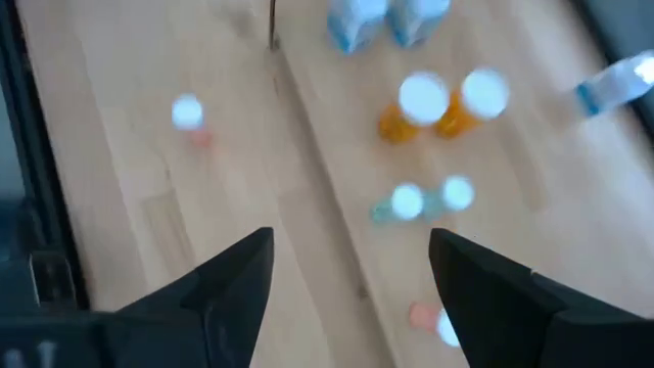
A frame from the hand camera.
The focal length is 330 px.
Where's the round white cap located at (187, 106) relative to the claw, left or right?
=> left
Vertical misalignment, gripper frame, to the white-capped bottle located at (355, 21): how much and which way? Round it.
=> up: 3 inches
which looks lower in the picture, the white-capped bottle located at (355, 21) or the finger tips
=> the finger tips
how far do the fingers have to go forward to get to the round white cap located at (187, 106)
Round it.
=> 8 inches
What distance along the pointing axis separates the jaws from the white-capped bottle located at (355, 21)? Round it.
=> 10 inches
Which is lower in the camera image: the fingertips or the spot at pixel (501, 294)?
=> the spot at pixel (501, 294)
